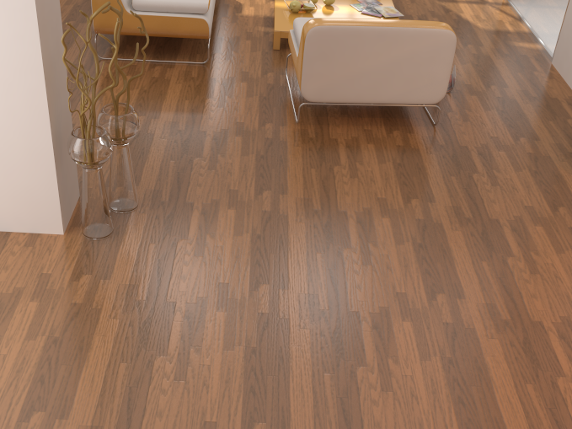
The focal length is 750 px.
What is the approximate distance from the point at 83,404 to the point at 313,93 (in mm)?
2510

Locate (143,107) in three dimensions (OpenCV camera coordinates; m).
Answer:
(-0.91, -0.68, 4.77)

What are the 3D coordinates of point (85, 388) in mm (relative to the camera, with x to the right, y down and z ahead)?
(-754, 653, 2779)

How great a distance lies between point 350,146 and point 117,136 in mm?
1563

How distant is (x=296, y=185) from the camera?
4105mm

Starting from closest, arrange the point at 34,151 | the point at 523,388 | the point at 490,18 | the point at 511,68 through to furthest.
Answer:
the point at 523,388, the point at 34,151, the point at 511,68, the point at 490,18

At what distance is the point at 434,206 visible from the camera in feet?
13.2

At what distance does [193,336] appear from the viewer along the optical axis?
3.05 m

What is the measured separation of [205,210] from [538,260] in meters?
1.67

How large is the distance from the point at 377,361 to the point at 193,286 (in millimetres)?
884

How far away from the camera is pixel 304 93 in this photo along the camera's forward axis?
15.0 ft

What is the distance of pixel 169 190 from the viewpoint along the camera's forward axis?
13.0ft

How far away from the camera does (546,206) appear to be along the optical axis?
410 cm

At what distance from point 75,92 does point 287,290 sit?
2.37 metres

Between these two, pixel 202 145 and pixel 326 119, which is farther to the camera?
pixel 326 119

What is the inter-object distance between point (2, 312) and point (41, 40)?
114cm

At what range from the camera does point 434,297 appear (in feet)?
11.1

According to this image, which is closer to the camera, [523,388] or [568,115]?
[523,388]

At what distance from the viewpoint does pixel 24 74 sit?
3118mm

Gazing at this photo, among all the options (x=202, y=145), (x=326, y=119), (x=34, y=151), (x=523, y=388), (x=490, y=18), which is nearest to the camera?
(x=523, y=388)

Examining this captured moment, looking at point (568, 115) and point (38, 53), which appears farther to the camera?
point (568, 115)

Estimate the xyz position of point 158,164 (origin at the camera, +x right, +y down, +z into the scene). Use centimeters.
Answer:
(-71, -28, 418)

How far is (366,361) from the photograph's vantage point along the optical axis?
3005 millimetres
